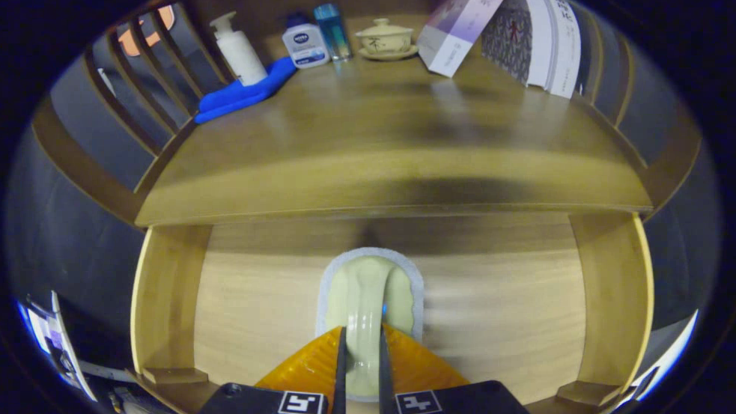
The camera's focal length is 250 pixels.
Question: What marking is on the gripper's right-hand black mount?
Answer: It has a black and white square marker with a white plus-like shape.

Question: What's the 3D distance the saucer seen at x=388, y=57 to the blue cloth seen at x=243, y=94?
Answer: Roughly 20.6 cm.

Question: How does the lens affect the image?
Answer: It's a wide fisheye view, with straight edges bending and the corners going black.

Question: Range to the countertop seen at x=393, y=154?
Answer: Looks like 17.2 cm.

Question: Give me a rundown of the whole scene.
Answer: A gripper with orange fingers is at the handle of a pale green, oval-based tool with a light grey rim, inside an otherwise empty open wooden drawer. On the wooden surface behind it are a white pump bottle, a blue cloth, two other bottles, a lidded cup on a saucer and some boxes. Slatted wooden sides and dark material surround the setup.

